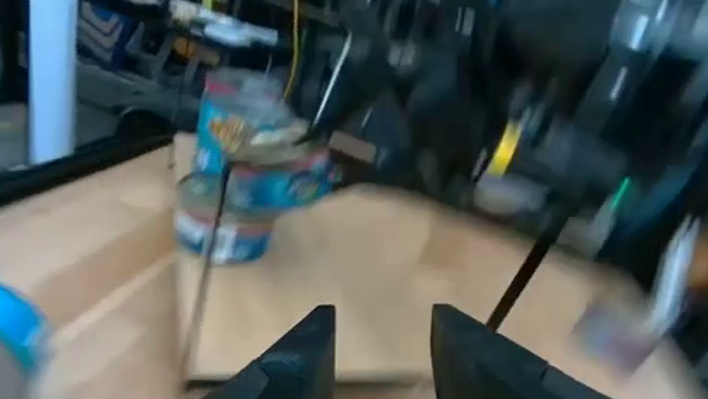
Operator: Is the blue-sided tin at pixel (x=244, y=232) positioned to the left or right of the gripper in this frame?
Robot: left
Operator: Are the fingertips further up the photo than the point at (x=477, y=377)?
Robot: yes
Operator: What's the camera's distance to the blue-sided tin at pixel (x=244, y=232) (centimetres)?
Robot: 36.4
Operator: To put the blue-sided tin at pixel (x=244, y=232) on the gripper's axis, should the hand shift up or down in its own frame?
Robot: down
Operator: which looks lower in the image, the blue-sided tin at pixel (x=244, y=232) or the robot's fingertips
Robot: the robot's fingertips
